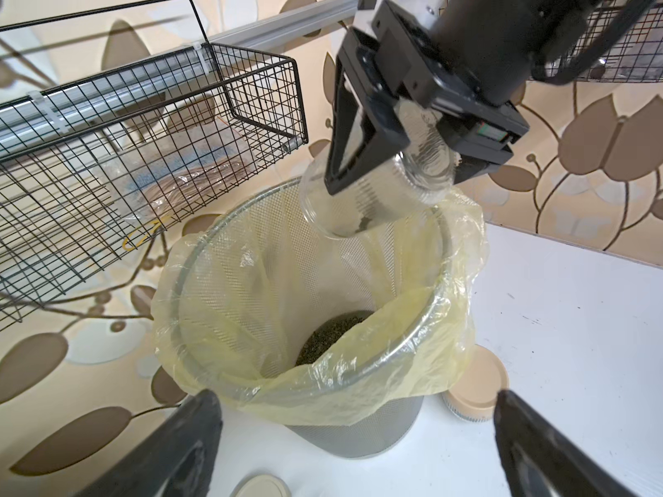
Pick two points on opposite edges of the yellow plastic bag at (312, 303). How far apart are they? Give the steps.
Physical size ≈ 26.9 cm
Edges: (155, 294), (469, 312)
Size in pixels = √((469 - 155)² + (312 - 294)²) = 315 px
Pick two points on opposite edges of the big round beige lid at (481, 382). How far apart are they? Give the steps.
Physical size ≈ 8.4 cm
Edges: (459, 416), (498, 359)
Size in pixels = √((498 - 459)² + (416 - 359)²) = 69 px
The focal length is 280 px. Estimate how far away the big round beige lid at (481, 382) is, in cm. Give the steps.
Depth = focal length · physical size / size in pixels = 280 · 8.4 / 69 = 34.1 cm
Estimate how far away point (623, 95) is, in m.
0.44
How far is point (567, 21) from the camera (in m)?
0.13
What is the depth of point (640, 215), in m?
0.52
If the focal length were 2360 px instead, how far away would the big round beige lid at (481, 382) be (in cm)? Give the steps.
Depth = focal length · physical size / size in pixels = 2360 · 8.4 / 69 = 287.3 cm
